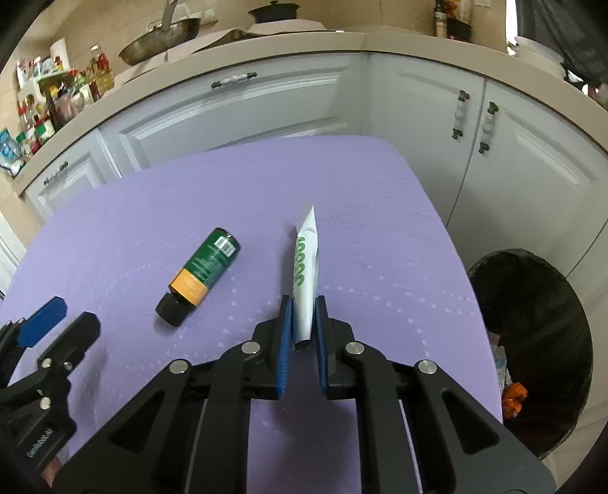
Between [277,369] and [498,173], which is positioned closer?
[277,369]

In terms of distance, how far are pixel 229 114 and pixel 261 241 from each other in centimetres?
52.5

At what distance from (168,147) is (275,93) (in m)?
0.323

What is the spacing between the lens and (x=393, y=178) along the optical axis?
0.214 m

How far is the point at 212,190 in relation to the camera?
22.7 centimetres

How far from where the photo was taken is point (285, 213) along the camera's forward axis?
18.9cm

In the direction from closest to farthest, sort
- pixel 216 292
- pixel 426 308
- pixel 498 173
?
pixel 426 308 < pixel 216 292 < pixel 498 173

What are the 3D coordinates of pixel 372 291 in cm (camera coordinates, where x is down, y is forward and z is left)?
(2.8, 13.5, -4.1)

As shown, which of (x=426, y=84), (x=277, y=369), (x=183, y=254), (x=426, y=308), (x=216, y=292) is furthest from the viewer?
(x=426, y=84)

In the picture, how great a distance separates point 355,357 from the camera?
70 millimetres

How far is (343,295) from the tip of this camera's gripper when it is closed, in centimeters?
2.4

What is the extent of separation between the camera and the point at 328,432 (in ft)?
0.275

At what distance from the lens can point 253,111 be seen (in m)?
0.549

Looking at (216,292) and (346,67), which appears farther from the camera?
(346,67)

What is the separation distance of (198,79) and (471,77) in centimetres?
61.8

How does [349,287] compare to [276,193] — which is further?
[276,193]

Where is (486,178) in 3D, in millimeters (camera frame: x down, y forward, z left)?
(-146, 379, -395)

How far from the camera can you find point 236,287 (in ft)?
0.478

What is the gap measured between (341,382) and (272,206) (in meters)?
0.158

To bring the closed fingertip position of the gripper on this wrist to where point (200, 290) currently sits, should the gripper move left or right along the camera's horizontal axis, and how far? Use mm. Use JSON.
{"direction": "left", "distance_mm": 64}

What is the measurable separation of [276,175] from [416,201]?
13.8 centimetres

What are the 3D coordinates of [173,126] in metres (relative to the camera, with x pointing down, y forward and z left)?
(-0.310, 0.485, 0.340)

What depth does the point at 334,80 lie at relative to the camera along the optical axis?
1.826 ft

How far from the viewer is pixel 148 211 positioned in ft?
0.725

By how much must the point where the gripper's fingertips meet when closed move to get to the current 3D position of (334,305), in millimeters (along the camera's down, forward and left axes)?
(-2, 2, -16)

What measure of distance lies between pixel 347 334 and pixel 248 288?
0.254 feet

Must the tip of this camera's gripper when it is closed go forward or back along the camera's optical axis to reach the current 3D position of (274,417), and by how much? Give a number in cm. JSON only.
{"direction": "back", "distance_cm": 3.8}
